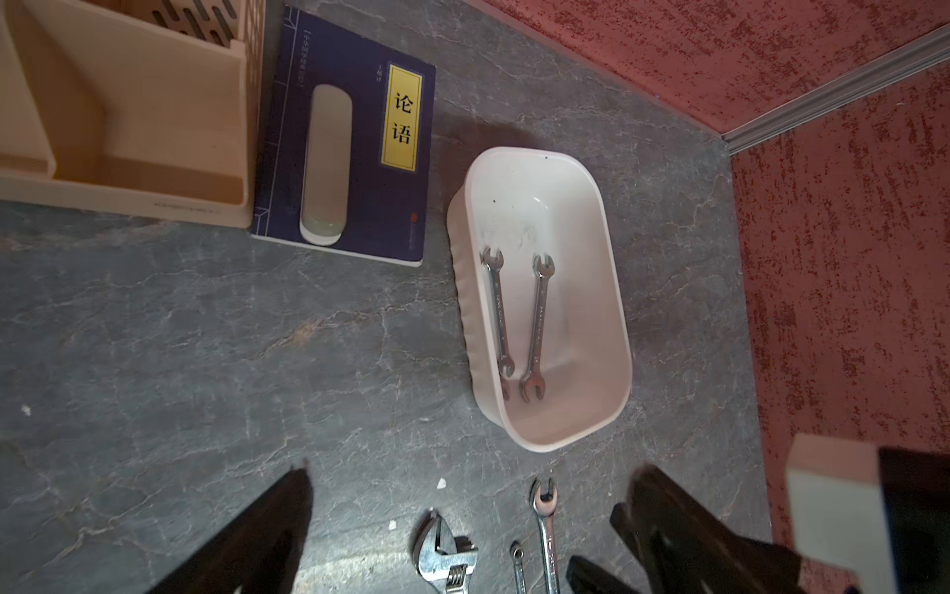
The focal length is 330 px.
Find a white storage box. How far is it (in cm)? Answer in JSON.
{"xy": [526, 207], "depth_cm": 37.8}
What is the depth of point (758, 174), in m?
0.654
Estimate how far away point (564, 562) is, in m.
0.348
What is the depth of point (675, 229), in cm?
52.5
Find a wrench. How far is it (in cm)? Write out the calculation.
Pixel: (532, 382)
Endpoints: (532, 394), (542, 259)
Size in pixels = sqrt((542 - 532)**2 + (394 - 259)**2) = 135 px
Real size ~ 14.0 cm
Depth = focal length * real size / size in pixels = 330 * 14.0 / 135 = 34.2 cm
